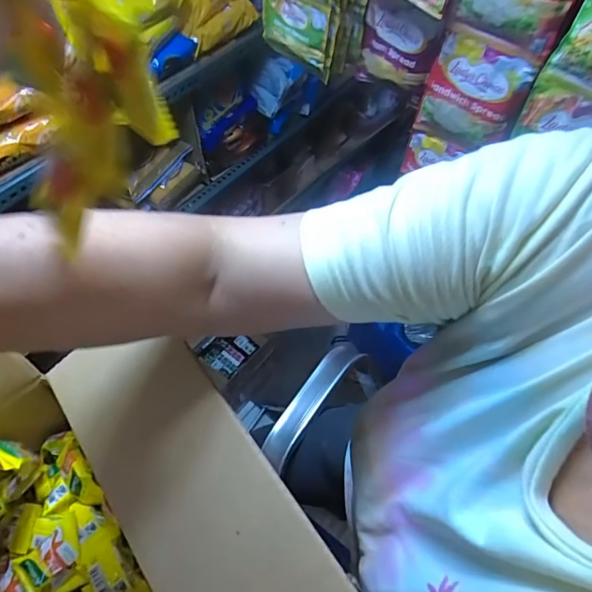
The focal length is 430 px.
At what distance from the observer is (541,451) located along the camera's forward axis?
0.679 feet

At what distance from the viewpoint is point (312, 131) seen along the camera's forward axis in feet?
4.801

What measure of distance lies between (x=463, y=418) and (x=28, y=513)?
0.395 meters

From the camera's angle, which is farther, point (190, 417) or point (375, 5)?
point (375, 5)

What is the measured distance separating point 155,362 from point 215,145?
932 millimetres

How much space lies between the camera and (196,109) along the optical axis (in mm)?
1022

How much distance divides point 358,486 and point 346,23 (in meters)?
0.493

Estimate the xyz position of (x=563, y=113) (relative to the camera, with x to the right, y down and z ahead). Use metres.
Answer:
(0.240, -0.163, 0.387)

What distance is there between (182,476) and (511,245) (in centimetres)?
26.5

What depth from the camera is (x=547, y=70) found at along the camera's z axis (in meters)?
0.372

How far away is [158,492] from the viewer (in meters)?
0.307

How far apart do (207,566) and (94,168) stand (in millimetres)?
267

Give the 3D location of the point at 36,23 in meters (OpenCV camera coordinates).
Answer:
(-0.078, -0.082, 0.130)

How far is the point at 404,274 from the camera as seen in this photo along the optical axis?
226mm

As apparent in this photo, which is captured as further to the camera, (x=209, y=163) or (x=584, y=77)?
(x=209, y=163)

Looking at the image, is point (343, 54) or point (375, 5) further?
point (343, 54)

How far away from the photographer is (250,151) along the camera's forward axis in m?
1.233

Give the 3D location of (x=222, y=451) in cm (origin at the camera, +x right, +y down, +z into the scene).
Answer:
(-5.5, 11.7, 32.5)

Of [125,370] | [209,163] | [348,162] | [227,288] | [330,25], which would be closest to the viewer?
[227,288]

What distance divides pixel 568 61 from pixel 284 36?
323 millimetres

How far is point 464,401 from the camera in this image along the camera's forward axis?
0.254 meters

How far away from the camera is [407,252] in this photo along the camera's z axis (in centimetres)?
22.2

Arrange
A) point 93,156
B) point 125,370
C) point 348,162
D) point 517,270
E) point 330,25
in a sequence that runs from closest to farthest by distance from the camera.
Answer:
point 93,156
point 517,270
point 125,370
point 330,25
point 348,162
